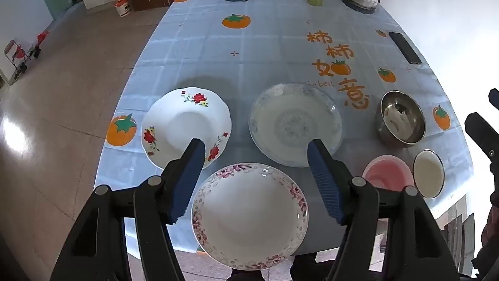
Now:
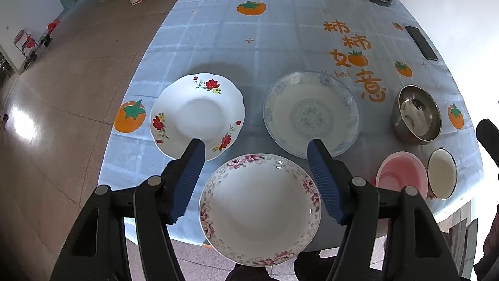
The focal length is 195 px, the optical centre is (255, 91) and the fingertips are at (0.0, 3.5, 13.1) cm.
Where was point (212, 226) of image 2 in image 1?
[204, 233]
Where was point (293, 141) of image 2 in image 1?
[278, 150]
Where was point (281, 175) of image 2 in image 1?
[268, 182]
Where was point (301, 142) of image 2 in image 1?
[286, 150]
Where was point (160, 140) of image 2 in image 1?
[151, 153]
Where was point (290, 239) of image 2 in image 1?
[280, 243]
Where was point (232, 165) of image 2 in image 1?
[220, 174]
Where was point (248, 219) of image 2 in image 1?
[238, 225]
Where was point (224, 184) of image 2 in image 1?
[214, 193]
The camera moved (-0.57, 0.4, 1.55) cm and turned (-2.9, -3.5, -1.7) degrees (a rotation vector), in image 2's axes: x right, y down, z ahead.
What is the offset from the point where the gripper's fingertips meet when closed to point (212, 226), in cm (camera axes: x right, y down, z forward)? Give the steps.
Same point in image 1: (204, 233)
Lens distortion: too large to triangulate
Depth by eye: about 22.9 cm
Right of the camera: about -6.2 cm
Down from the camera: about 19.7 cm
Offset = (right, down, depth) - fingertips = (-6.2, 19.7, 22.9) - (0.0, 3.5, 13.1) = (-6.2, 16.2, 9.8) cm
Would the fingertips close on that exact spot? no
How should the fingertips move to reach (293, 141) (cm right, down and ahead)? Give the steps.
Same point in image 1: (278, 150)
Lens distortion: small
Without the rotation = (278, 150) rotated by (2.9, 3.5, 1.7) degrees = (288, 141)
Parallax in x = 288 - 293 = -5 px, too small to triangulate
Depth by eye: about 31.2 cm
Right of the camera: about 6.3 cm
Down from the camera: about 8.3 cm
Offset = (right, down, depth) - fingertips = (6.3, 8.3, 31.2) - (0.0, 3.5, 13.1) = (6.3, 4.8, 18.1) cm
Would the fingertips close on that exact spot? no
